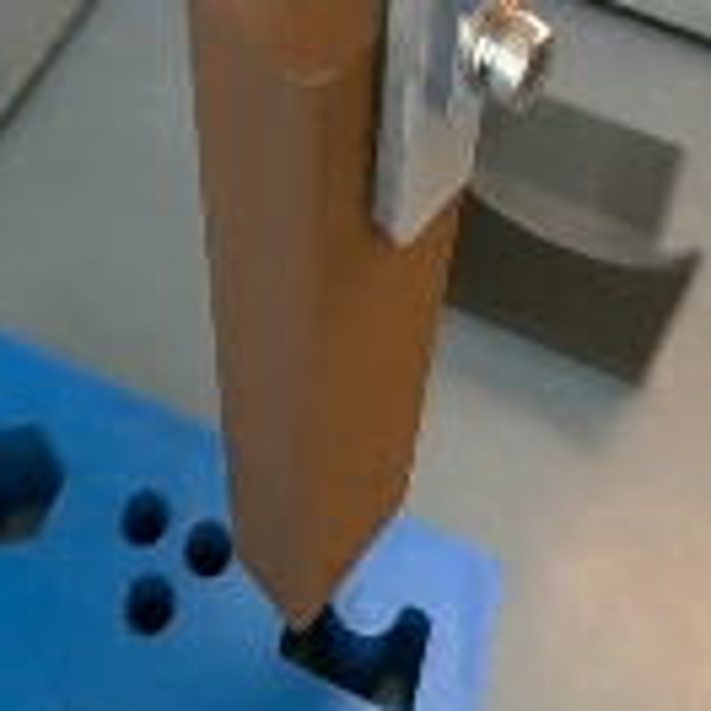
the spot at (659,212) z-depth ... 47.6 cm.
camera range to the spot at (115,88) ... 49.7 cm.
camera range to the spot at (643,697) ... 36.4 cm.
